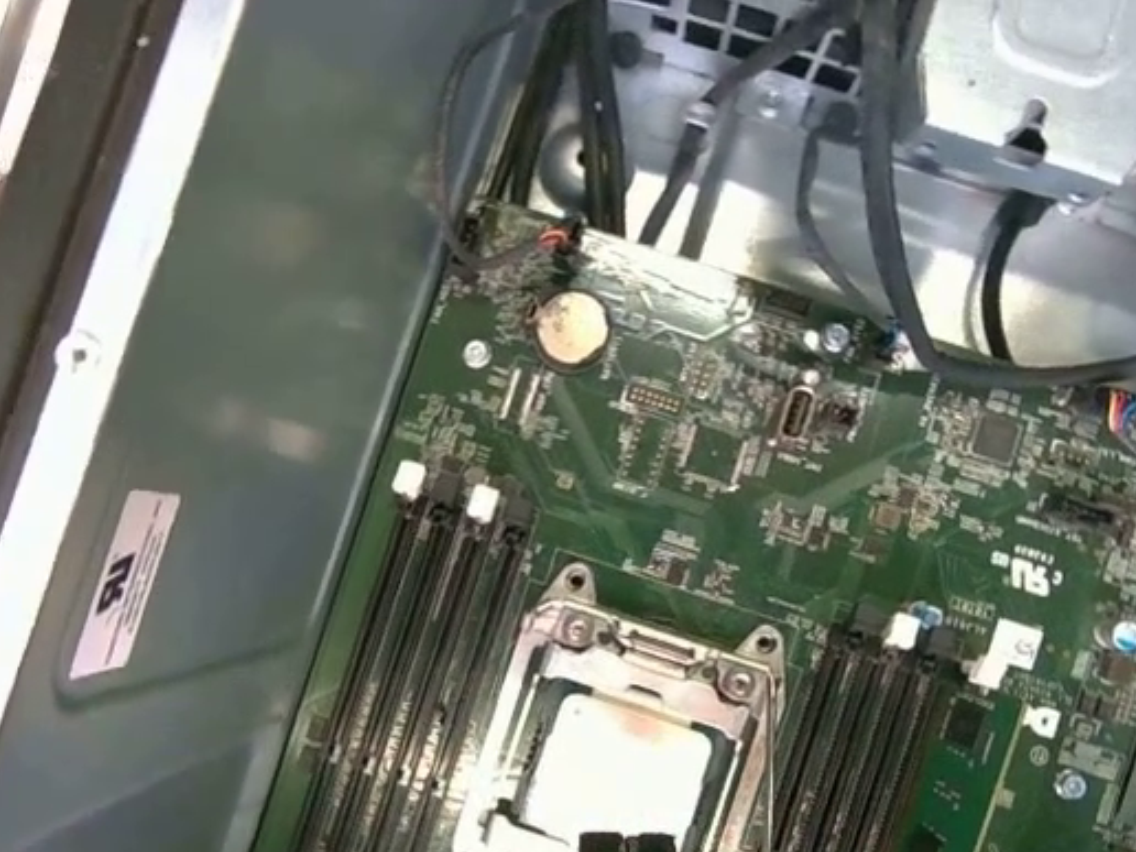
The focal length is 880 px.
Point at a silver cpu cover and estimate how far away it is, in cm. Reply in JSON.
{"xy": [632, 729], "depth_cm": 23.5}
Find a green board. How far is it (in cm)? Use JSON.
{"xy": [921, 494], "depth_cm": 24.4}
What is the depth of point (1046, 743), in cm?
24.2
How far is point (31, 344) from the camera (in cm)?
9.8
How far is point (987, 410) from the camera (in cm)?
24.4
